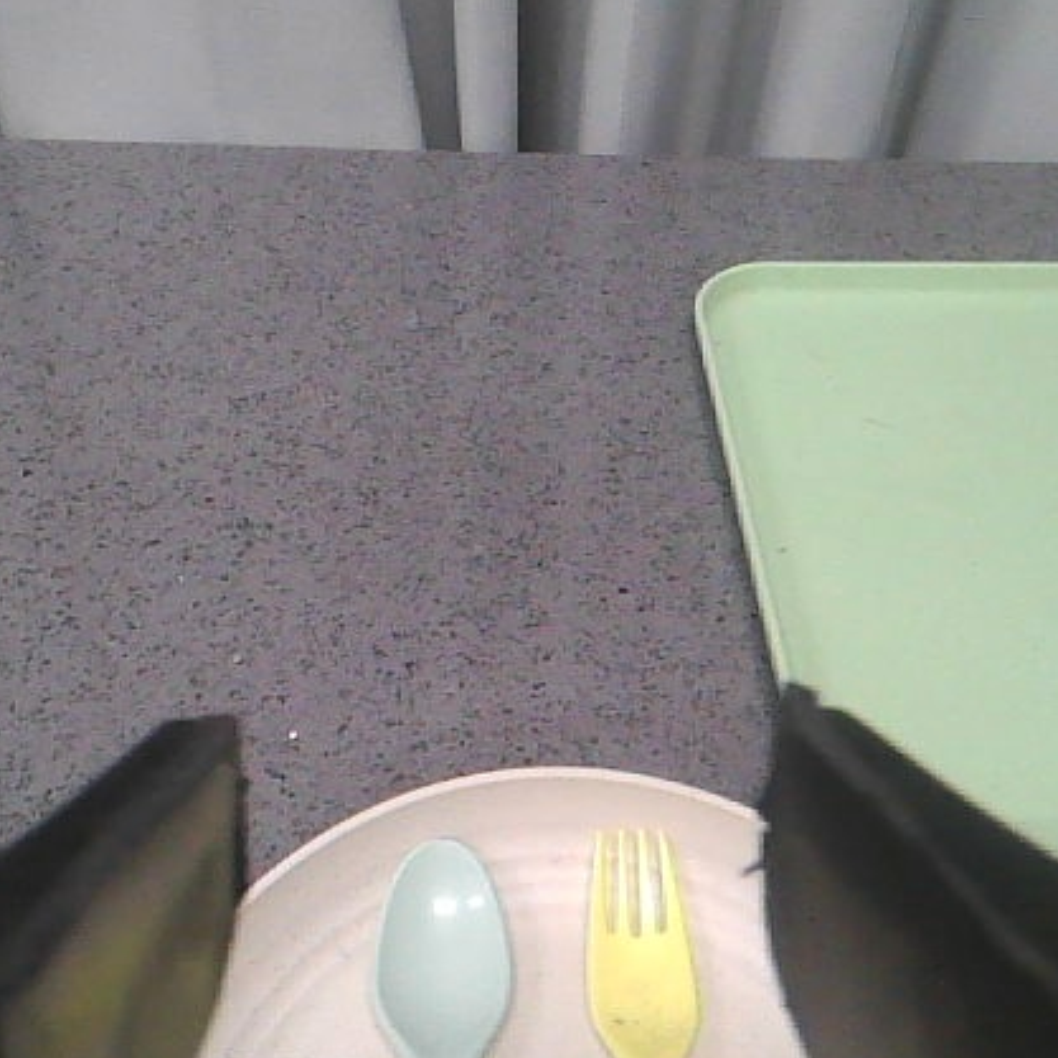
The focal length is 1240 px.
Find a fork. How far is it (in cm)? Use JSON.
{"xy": [640, 965], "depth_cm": 30.0}
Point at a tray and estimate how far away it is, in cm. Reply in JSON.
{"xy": [1023, 480], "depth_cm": 43.0}
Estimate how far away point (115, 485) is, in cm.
41.9
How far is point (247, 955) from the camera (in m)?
0.29
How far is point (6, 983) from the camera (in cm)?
7.0
